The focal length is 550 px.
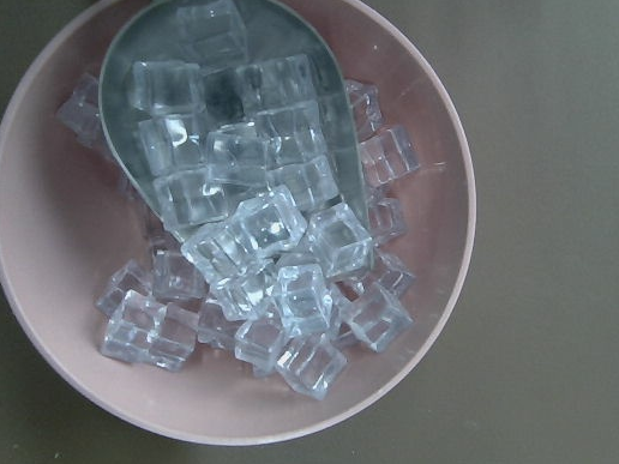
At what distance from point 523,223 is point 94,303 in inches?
9.96

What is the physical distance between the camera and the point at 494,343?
1.156 feet

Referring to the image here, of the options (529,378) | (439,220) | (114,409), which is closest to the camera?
(114,409)

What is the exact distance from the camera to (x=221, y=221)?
9.58 inches

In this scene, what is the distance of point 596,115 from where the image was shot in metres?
0.34

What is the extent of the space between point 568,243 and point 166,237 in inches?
9.69

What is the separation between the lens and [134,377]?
0.26 meters

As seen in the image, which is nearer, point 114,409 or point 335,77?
point 335,77

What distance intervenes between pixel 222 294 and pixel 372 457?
174mm

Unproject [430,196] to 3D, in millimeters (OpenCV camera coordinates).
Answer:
(60, -18, 275)

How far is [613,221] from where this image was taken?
35.0 centimetres

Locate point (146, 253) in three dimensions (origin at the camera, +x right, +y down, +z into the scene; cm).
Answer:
(-8.9, 1.2, 30.5)

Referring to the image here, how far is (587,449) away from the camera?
0.37 meters

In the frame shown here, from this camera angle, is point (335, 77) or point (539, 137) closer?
point (335, 77)

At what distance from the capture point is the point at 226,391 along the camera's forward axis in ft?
0.91

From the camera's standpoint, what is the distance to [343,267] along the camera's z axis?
0.25 metres

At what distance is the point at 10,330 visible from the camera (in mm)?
324

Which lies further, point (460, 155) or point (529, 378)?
point (529, 378)

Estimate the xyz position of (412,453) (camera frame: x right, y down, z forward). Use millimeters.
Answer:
(66, 142, 356)

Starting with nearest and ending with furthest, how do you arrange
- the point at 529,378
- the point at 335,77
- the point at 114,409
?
the point at 335,77, the point at 114,409, the point at 529,378

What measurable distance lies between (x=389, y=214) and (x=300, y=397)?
0.339 ft

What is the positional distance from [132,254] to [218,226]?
3.36 inches

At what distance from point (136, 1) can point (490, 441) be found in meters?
0.33
